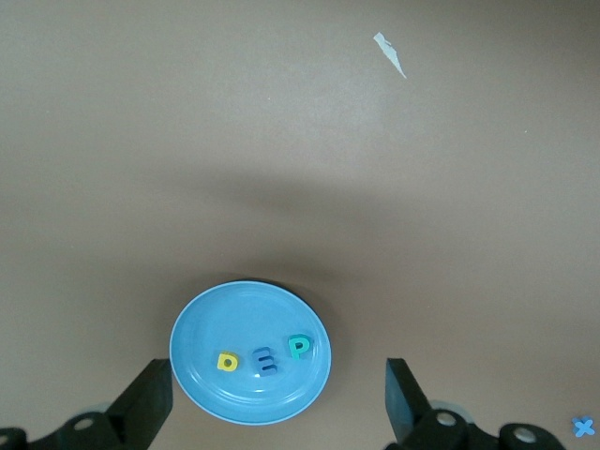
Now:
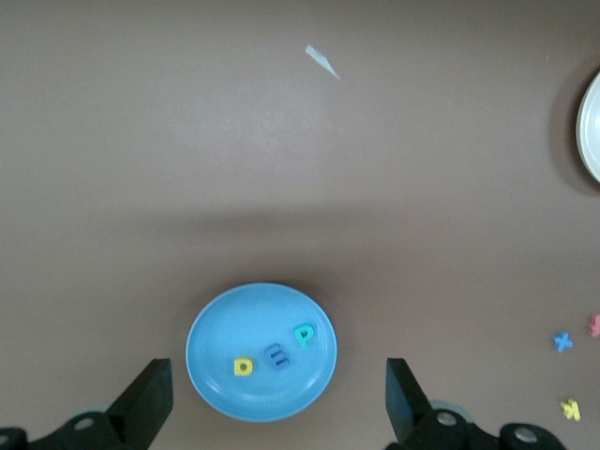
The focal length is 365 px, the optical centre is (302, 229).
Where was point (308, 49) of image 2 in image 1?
[378, 37]
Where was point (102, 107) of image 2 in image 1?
[138, 55]
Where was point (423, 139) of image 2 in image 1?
[483, 167]
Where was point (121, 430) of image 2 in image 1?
on the gripper
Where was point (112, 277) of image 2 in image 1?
[113, 238]
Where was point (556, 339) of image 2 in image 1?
[575, 420]
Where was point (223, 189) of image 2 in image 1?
[248, 173]
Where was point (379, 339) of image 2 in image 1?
[377, 370]
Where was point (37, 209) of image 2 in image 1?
[51, 150]
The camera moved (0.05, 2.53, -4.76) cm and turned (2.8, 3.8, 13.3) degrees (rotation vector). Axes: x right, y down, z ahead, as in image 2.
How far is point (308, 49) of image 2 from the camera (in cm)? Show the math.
Same point in image 1: (378, 37)
Lens distortion: small
With the camera's turn undone = (378, 37) rotated by (-2.8, -3.8, -13.3) degrees = (309, 51)
Parallax in y = 51 - 49 = 2 px, too small to triangulate
Depth ≈ 43.7 cm
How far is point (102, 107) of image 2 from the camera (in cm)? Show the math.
Same point in image 1: (138, 55)
Lens distortion: small
With the camera's turn undone = (138, 55) rotated by (-2.8, -3.8, -13.3) degrees = (77, 116)
Parallax in x = 77 - 102 = -25 px
Pixels from centre = 77 - 302 = -225 px
Depth = (focal length × move right - pixels from centre × move ahead) / parallax = (365 × 0.05 - (-225) × (-4.76)) / (-25) = (18.25 - 1071) / (-25) = -1052.75 / (-25) = 42.1 cm
